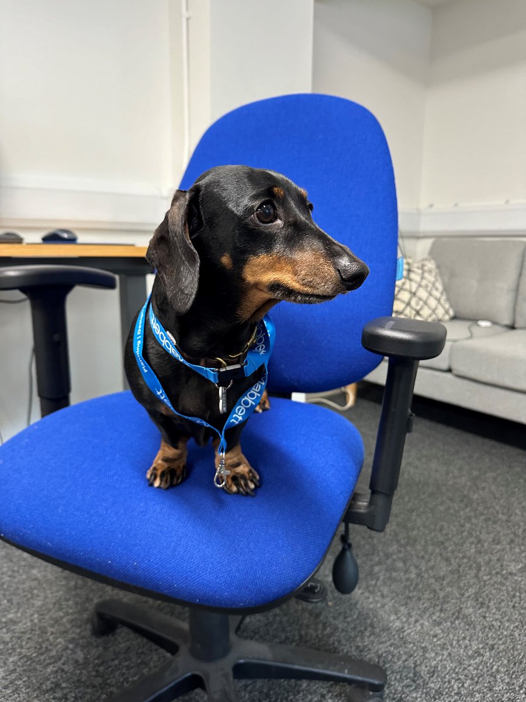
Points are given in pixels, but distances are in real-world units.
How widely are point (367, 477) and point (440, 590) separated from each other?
52cm

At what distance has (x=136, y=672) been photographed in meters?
0.96

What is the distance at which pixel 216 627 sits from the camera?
0.81 metres

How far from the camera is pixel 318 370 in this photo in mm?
914

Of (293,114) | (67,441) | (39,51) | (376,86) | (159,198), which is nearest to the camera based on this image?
(67,441)

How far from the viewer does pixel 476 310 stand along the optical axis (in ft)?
8.96

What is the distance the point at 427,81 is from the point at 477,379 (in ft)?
7.10

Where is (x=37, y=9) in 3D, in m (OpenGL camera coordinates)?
(-0.70, 1.06, -1.46)

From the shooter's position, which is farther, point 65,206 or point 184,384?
point 65,206

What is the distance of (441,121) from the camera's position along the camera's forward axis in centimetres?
312

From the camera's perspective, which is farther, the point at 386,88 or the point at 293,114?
the point at 386,88

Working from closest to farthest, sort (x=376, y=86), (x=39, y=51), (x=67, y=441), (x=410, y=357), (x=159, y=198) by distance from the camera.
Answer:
1. (x=410, y=357)
2. (x=67, y=441)
3. (x=39, y=51)
4. (x=159, y=198)
5. (x=376, y=86)

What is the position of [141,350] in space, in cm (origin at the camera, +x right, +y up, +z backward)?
(-17, 0, -66)

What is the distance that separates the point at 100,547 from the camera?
0.51 meters

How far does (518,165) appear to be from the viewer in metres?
2.80

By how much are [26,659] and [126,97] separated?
1718mm

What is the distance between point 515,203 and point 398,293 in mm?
970

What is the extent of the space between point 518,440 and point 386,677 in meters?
1.68

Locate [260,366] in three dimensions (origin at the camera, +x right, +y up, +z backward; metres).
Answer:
(0.00, -0.02, -0.70)

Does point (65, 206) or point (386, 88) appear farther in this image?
point (386, 88)

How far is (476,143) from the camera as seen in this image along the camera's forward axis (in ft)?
9.76

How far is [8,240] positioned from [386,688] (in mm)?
1305

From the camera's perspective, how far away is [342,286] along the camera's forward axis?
0.55 m
